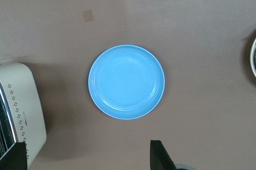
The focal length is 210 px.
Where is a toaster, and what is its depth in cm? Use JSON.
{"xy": [18, 96], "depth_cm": 45.0}
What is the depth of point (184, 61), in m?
0.555
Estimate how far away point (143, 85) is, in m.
0.556
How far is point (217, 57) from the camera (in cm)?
55.1
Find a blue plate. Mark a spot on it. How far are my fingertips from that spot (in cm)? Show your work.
Where the fingertips would meet: pixel (89, 145), depth ≈ 16.4 cm
Blue plate: pixel (126, 81), depth ≈ 55.8 cm
Ahead = object depth − fingertip depth = 55.8 − 16.4 = 39.4 cm
Right of the fingertips ≈ 7.3 cm
Down from the fingertips ≈ -2.1 cm
Total distance = √(ahead² + right² + down²) = √(39.4² + 7.3² + (-2.1)²) = 40.1 cm
